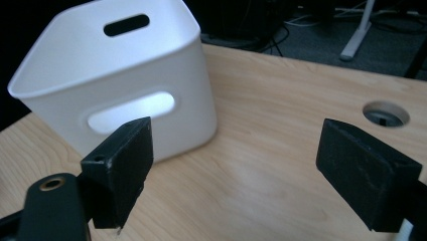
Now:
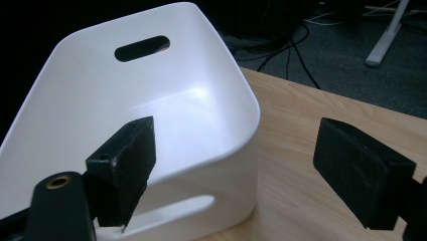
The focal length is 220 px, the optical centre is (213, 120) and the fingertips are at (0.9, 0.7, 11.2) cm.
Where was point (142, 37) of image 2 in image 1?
[126, 14]
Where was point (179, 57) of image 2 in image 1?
[157, 34]
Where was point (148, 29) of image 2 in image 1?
[130, 8]
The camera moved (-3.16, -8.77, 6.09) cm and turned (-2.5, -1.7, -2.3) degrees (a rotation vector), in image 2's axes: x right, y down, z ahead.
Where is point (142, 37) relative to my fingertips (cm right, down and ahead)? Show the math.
Match in image 1: (126, 14)
Lens distortion: small
With the camera's turn undone = (126, 14) rotated by (2.5, 1.7, 2.3) degrees = (136, 0)
Parallax in y = 0 − 37 = -37 px
Pixels from centre = 0 − 120 = -120 px
Depth = (focal length × move down − pixels from centre × move ahead) ÷ parallax = (220 × (-8.77) − (-120) × 6.09) ÷ (-37) = (-1929.4 − (-730.8)) ÷ (-37) = -1198.6 ÷ (-37) = 32.4 cm
Right of the camera = (x − centre x) × depth ÷ focal length = (142 − 213) × 32.4 ÷ 220 = -10.5 cm
Down from the camera = (y − centre y) × depth ÷ focal length = (37 − 120) × 32.4 ÷ 220 = -12.2 cm
Offset = (right, down, depth) − fingertips = (-10.5, -12.2, 32.4) − (0.9, 0.7, 11.2) = (-11.4, -12.9, 21.2) cm
Between the fingers? no
